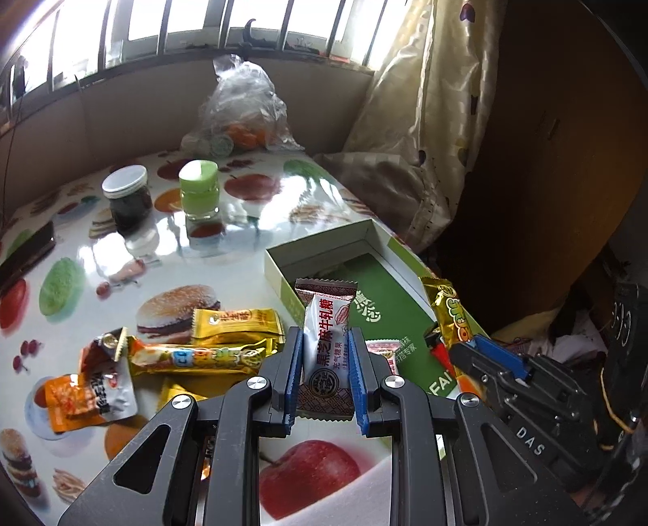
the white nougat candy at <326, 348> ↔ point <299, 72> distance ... 64.6cm
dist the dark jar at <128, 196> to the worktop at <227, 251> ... 16.4cm
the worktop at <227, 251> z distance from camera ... 27.1cm
